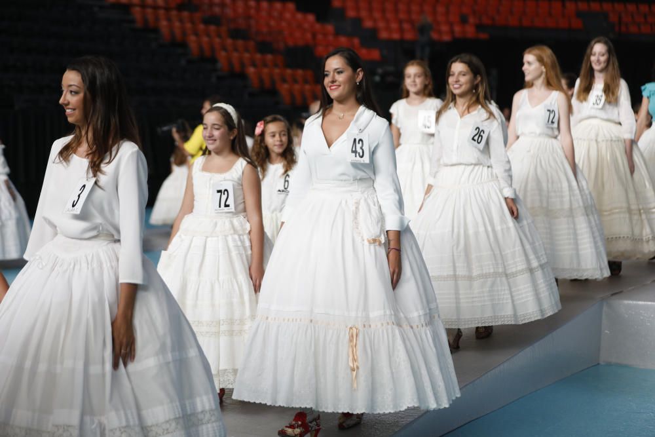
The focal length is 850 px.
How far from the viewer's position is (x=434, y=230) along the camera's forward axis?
3980mm

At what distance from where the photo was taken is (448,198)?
4.03m

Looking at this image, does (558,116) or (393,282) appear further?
(558,116)

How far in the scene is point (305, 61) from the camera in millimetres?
15273

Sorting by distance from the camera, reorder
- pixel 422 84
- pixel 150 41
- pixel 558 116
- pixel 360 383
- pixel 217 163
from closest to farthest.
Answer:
pixel 360 383 < pixel 217 163 < pixel 558 116 < pixel 422 84 < pixel 150 41

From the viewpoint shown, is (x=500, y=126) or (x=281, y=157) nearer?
(x=500, y=126)

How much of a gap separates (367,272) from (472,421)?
4.02 feet

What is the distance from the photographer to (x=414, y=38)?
16406 millimetres

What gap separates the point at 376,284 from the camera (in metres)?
2.76

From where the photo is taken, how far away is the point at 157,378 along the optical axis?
2.10 meters

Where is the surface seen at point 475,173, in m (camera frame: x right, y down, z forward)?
(0.70, -0.21, 4.02)

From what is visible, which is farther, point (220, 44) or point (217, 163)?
point (220, 44)

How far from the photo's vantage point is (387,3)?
57.5ft

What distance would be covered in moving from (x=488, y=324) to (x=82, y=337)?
2.24 meters

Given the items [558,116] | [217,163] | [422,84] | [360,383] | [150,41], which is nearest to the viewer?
[360,383]

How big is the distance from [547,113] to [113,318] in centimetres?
338

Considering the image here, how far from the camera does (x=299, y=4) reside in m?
18.2

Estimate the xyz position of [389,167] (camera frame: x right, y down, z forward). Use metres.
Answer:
(0.21, -0.18, 2.90)

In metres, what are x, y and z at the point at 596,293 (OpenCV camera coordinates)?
(1.60, 0.44, 5.03)

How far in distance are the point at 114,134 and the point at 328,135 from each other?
3.13 feet

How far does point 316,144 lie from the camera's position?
2928 mm

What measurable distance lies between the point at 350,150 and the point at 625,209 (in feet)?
11.1

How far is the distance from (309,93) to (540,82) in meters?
9.74
